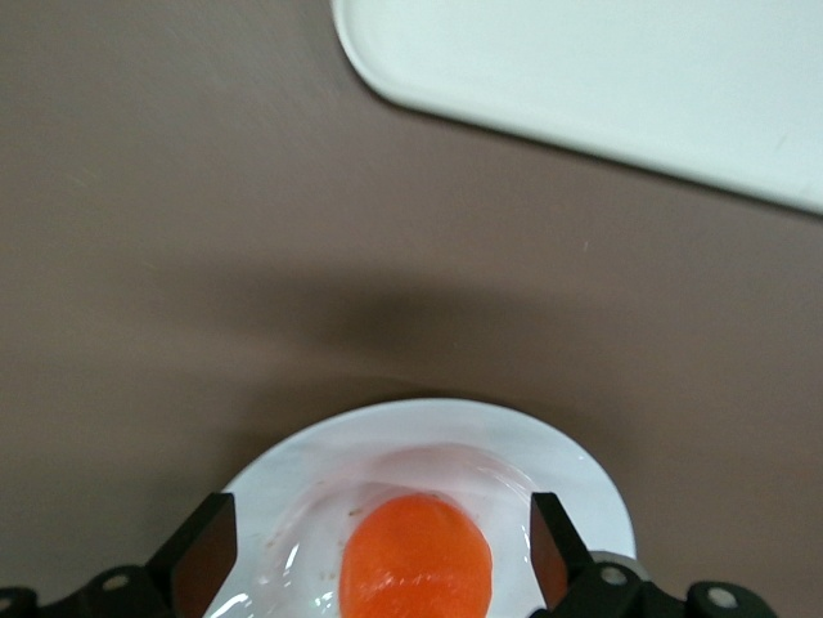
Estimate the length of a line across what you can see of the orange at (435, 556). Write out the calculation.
Physical size ≈ 7.0 cm
Opposite edges: (343, 556), (490, 556)
Apparent size = 490 - 343 = 147 px
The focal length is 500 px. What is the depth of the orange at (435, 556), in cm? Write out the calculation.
Depth = focal length * physical size / apparent size = 500 * 7.0 / 147 = 23.8 cm
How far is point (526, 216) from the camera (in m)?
0.231
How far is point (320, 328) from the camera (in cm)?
23.0
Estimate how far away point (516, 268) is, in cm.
23.7
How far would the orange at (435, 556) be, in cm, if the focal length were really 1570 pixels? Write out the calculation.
Depth = focal length * physical size / apparent size = 1570 * 7.0 / 147 = 74.8 cm
